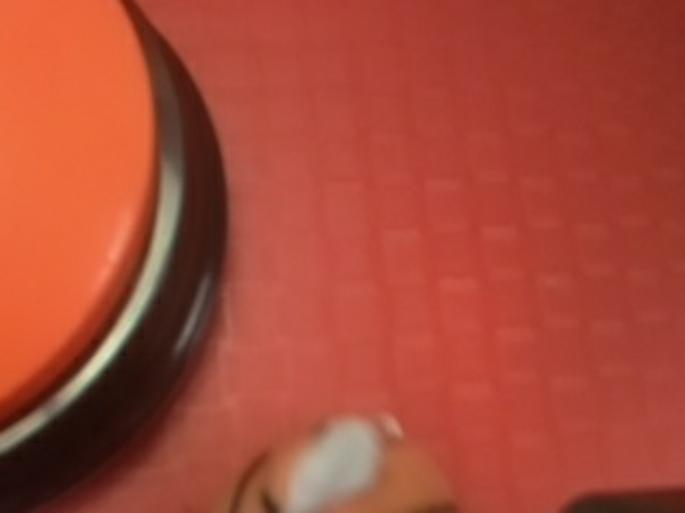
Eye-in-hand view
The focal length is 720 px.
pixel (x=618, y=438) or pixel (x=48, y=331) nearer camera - pixel (x=48, y=331)
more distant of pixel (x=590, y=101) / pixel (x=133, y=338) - pixel (x=590, y=101)
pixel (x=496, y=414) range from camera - 112 millimeters
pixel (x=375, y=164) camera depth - 121 millimeters
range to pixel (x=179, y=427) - 101 millimeters
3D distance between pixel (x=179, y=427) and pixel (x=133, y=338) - 26 millimeters
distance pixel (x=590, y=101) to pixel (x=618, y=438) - 59 millimeters
